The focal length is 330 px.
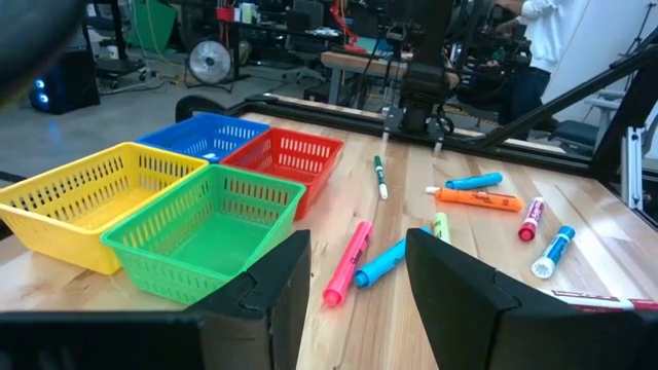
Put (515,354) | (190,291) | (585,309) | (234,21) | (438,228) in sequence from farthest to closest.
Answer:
(234,21) > (438,228) > (585,309) > (190,291) > (515,354)

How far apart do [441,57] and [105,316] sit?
25.35 inches

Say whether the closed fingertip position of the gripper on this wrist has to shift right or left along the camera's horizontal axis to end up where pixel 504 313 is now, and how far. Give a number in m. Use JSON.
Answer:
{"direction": "right", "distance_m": 0.020}

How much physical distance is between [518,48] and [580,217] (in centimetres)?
152.0

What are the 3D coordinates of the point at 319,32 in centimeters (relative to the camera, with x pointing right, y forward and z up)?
(-12.4, 346.1, 162.7)

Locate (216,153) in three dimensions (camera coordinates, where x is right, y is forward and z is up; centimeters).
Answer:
(-17.8, 51.6, 5.4)

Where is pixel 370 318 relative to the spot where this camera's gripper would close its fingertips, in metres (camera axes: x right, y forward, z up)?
(0.023, 0.168, -0.089)

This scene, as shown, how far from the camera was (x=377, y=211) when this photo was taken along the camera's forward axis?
16.99 inches

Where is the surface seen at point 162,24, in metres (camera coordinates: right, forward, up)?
(-2.327, 4.566, 2.273)

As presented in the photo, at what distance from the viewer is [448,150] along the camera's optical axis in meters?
0.675

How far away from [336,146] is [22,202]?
13.63 inches

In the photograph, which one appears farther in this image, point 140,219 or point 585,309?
point 585,309

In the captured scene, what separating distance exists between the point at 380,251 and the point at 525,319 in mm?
310

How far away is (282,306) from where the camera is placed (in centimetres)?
6.7

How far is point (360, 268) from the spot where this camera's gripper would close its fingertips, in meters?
0.202

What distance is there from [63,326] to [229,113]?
675 mm

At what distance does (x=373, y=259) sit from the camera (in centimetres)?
32.5

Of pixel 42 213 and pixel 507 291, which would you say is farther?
pixel 42 213

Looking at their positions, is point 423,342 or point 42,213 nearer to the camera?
point 423,342

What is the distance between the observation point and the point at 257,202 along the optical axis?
0.363 meters

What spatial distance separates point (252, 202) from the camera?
1.195ft

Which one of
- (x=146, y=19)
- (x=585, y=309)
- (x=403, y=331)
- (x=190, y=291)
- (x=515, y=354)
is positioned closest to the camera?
(x=515, y=354)

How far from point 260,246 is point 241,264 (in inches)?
2.85

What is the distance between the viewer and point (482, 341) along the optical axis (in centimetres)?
6.4

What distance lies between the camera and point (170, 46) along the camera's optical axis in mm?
4889

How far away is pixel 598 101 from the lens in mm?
1920

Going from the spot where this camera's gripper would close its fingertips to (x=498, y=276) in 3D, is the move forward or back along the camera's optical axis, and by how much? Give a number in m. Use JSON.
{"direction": "back", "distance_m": 0.037}
